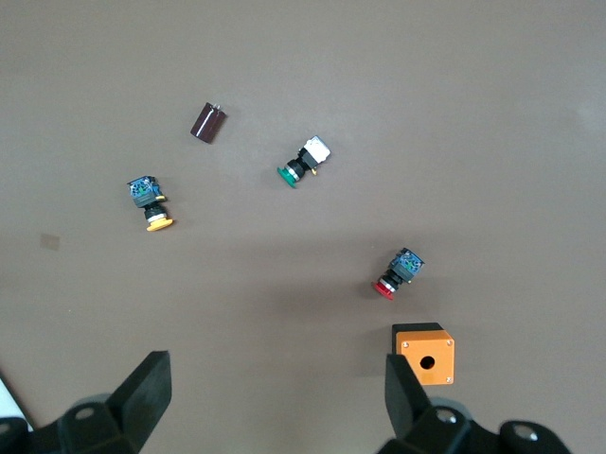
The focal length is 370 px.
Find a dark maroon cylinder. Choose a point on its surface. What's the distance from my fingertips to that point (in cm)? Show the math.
Where the fingertips would meet: pixel (281, 361), depth ≈ 16.4 cm
Dark maroon cylinder: pixel (211, 118), depth ≈ 52.4 cm
Ahead = object depth − fingertip depth = 52.4 − 16.4 = 36.0 cm
Right of the fingertips ≈ -12.4 cm
Down from the fingertips ≈ -21.7 cm
Distance = √(ahead² + right² + down²) = √(36.0² + (-12.4)² + (-21.7)²) = 43.8 cm
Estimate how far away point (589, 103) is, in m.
0.537
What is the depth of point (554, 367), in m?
0.595
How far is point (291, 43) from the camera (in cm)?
53.1
